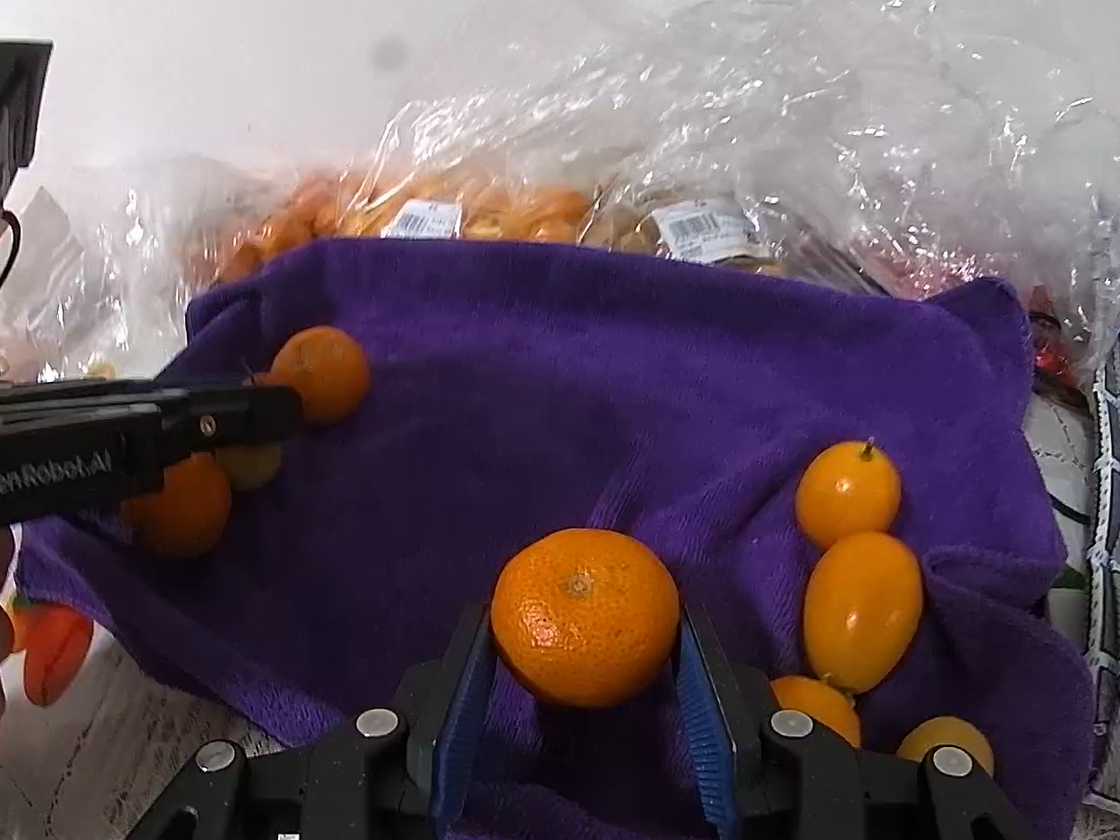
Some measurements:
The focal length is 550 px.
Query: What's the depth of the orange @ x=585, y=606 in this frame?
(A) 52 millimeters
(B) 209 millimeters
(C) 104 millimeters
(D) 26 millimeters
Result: (C)
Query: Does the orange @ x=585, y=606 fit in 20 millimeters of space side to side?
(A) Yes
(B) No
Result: (B)
